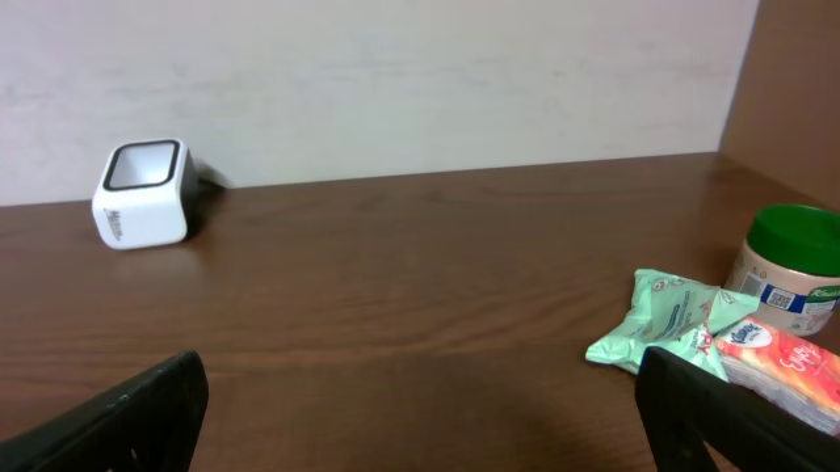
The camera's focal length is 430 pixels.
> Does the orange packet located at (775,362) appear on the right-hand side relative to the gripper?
yes
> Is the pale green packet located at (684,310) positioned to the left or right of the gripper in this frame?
right
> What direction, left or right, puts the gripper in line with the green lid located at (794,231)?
right
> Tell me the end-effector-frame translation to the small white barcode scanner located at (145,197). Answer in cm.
28.1 cm to the left, then 7.4 cm down, then 33.7 cm forward
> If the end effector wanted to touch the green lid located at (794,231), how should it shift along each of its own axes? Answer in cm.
27.3 cm to the right, then 5.4 cm down, then 21.0 cm forward
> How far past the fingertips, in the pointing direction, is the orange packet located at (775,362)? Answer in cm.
14.6 cm
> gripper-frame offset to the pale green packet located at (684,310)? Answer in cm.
19.5 cm to the right, then 10.8 cm down, then 18.8 cm forward
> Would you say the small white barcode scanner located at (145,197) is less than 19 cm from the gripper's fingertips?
no
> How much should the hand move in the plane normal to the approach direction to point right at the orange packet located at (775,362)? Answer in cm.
23.4 cm to the right, then 12.0 cm down
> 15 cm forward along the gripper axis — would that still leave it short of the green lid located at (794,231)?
yes
